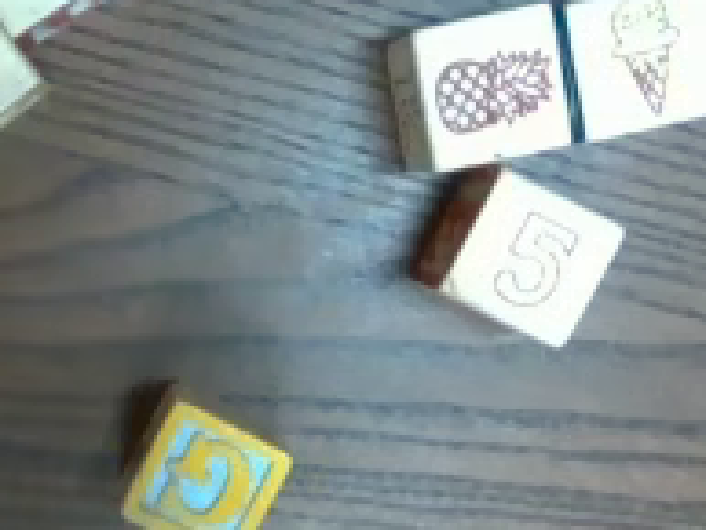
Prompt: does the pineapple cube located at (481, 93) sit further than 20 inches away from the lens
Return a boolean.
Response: false

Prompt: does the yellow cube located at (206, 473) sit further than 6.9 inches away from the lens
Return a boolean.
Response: true

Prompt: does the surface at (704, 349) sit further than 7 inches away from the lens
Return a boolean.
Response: true

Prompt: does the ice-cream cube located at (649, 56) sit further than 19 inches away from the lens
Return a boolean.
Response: false

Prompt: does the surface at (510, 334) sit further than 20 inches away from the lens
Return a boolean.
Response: false

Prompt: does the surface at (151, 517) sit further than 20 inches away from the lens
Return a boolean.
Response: false

